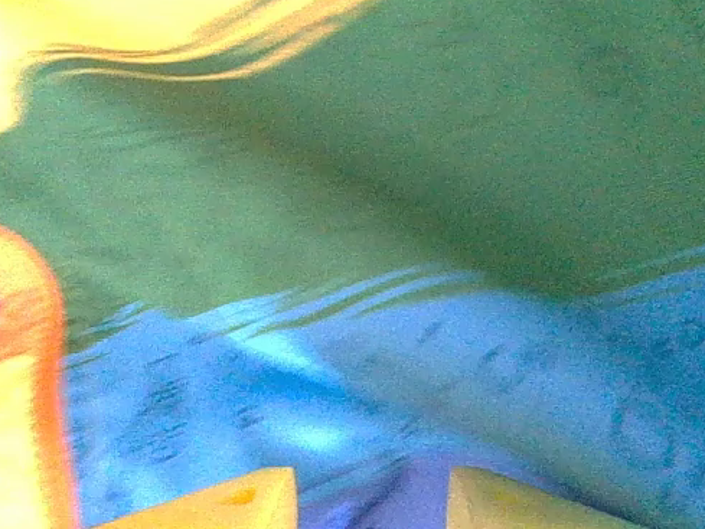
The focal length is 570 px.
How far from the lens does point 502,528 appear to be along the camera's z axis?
0.222 ft

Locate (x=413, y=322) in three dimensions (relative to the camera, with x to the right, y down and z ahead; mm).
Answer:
(9, 9, 85)

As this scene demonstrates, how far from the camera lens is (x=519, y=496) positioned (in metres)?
0.076

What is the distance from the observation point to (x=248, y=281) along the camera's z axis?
9.9 centimetres

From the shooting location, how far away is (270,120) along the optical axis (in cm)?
10.3

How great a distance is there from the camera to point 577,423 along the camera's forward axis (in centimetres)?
7.5

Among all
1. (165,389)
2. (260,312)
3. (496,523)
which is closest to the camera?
(496,523)

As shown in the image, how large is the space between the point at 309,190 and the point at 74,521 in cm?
9.7

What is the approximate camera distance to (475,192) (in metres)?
0.087

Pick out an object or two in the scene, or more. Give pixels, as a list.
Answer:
- jacket [382, 379]

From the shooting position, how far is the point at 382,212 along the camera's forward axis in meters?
0.091

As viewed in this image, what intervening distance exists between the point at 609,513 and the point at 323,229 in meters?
0.058

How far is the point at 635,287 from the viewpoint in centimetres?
7.8

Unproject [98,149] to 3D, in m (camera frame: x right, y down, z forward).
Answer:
(-0.049, -0.022, 0.112)

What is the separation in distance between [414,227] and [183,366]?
0.068 meters

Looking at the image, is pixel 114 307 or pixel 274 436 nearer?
pixel 274 436

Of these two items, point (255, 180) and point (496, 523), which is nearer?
point (496, 523)

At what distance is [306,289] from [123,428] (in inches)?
2.67
